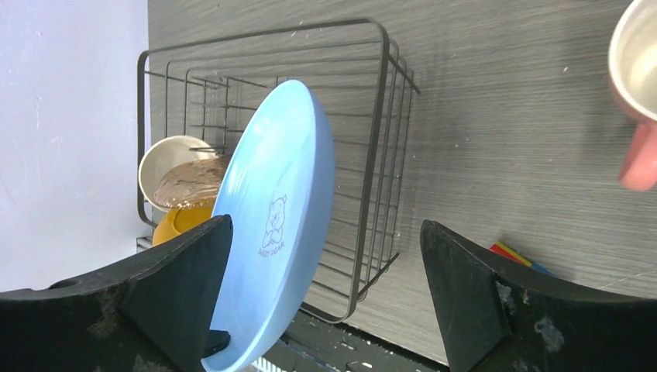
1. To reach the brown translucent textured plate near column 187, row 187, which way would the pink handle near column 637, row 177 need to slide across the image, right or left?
Left
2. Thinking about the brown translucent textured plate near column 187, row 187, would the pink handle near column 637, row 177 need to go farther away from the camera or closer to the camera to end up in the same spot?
Farther
